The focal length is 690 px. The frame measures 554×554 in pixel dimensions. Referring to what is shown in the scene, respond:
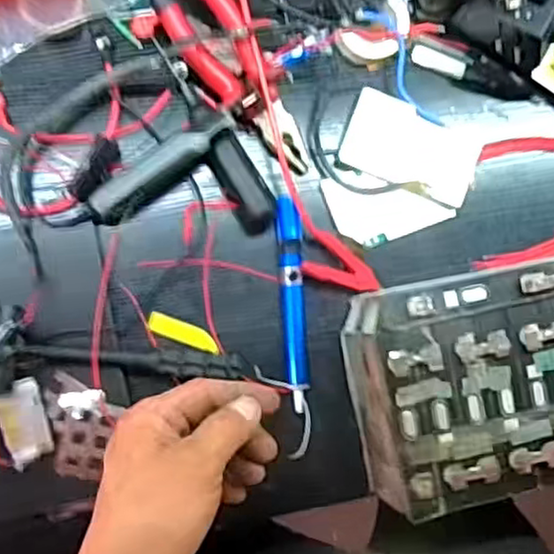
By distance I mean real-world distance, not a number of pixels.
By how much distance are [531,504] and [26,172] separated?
3.490 ft

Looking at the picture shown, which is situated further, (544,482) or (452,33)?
(452,33)

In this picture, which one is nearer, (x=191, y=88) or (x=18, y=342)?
(x=18, y=342)

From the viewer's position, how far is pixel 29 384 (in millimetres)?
567

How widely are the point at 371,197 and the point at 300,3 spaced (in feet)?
0.647

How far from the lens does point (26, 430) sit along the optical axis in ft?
1.846

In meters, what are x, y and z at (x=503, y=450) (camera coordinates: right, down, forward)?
(0.179, 0.137, 0.537)

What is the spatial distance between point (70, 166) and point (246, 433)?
0.316 meters

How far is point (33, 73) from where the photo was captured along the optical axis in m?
0.612

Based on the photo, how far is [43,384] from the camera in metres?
0.573

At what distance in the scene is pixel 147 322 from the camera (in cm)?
60.1

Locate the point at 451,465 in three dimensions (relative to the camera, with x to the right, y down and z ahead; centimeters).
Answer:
(13.6, 14.7, 52.9)

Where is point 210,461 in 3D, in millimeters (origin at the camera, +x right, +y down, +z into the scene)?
(-35, 100, 369)

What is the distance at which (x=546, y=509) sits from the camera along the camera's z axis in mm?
1233

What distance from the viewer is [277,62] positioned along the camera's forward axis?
627mm

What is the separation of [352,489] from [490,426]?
0.492ft

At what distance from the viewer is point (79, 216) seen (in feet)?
1.940

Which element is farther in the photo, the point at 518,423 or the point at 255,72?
the point at 255,72

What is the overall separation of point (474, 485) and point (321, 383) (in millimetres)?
161

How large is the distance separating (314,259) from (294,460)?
18.4 centimetres

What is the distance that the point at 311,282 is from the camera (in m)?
0.622
